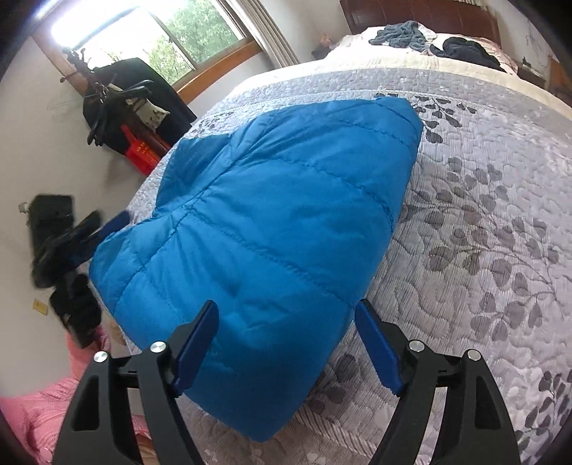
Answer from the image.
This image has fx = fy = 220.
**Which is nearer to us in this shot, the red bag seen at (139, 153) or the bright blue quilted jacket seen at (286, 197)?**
That would be the bright blue quilted jacket.

